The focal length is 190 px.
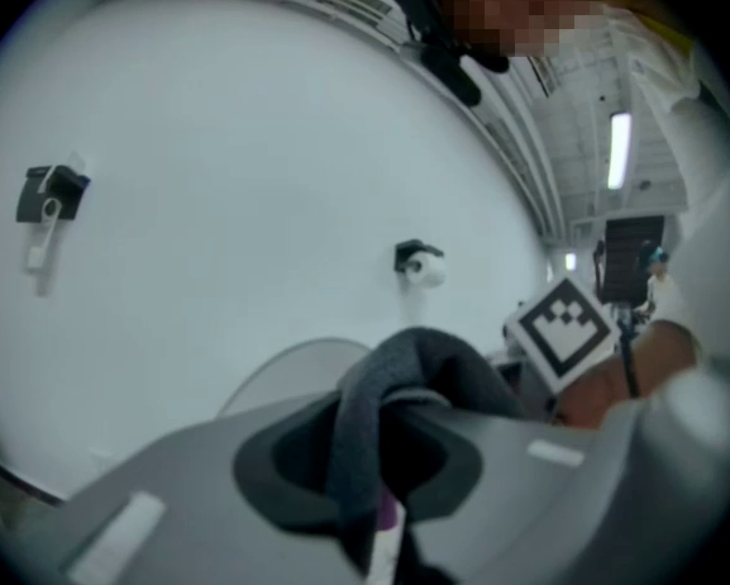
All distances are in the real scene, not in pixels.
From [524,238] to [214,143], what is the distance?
9.351 ft

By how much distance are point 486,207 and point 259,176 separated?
143.3 centimetres

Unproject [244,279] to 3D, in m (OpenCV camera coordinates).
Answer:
(-0.278, -0.032, 0.392)

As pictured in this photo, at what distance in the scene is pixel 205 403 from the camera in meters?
0.321

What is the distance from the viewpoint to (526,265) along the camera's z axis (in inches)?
76.86

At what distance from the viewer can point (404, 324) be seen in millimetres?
680

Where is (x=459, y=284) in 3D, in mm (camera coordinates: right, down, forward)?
(477, -43, 913)

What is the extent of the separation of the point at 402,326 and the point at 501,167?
2270mm

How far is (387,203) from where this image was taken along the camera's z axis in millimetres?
650

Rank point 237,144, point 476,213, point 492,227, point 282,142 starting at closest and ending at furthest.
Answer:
point 237,144 < point 282,142 < point 476,213 < point 492,227

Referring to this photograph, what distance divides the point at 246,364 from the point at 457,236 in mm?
1032

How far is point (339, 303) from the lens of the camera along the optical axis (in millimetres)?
535

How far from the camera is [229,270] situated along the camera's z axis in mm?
372

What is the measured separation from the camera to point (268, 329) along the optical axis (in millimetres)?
422

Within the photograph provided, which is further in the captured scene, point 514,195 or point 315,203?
point 514,195

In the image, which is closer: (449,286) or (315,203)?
(315,203)

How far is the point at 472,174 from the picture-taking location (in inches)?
44.12

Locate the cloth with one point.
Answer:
[451,361]
